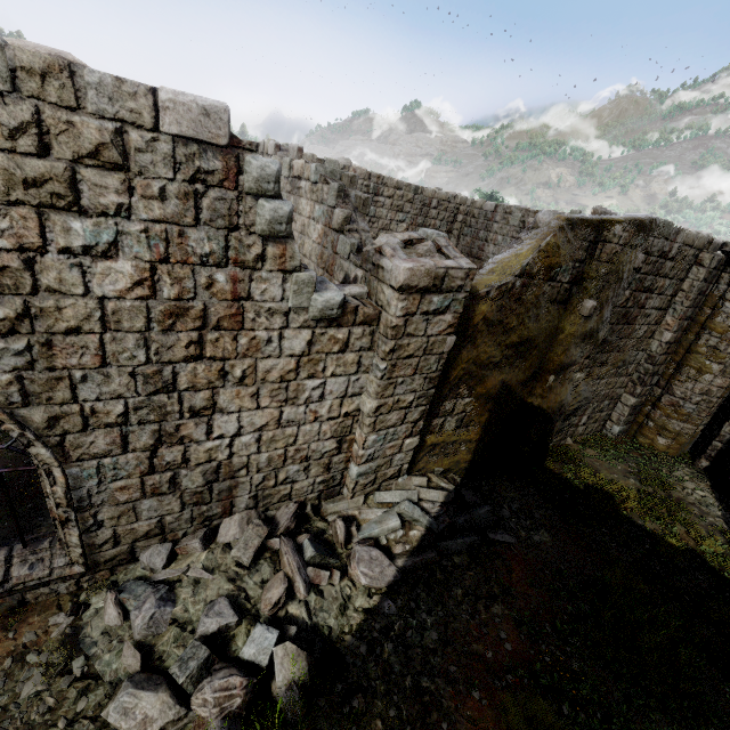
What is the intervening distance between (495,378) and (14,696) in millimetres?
8298

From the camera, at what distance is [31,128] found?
3027 millimetres

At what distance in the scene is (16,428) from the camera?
397cm

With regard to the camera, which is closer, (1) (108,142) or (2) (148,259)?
(1) (108,142)

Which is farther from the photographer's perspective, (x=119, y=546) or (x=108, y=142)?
(x=119, y=546)

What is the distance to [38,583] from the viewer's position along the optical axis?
4.91m

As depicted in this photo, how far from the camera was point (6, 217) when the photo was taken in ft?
10.5

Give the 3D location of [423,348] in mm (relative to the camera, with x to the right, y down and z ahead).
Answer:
(937, -264, 5820)

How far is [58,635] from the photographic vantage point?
477 centimetres

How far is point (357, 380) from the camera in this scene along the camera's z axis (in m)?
5.89

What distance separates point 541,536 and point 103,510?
778 centimetres

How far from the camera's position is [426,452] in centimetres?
773

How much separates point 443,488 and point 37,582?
6867 mm

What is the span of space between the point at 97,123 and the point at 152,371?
2.49 meters

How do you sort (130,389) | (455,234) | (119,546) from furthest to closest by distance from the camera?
(455,234) → (119,546) → (130,389)

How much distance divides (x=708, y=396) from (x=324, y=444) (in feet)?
37.7

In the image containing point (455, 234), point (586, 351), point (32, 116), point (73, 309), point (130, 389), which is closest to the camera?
point (32, 116)

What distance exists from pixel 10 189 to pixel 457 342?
589 cm

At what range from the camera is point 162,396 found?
4.56m

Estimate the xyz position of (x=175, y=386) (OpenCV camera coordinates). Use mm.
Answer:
(-2378, 264, 4570)

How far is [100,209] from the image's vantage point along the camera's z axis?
3463 millimetres

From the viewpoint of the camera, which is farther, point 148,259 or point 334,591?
point 334,591

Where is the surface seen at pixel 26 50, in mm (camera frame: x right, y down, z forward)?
(-2622, -2437, 2830)
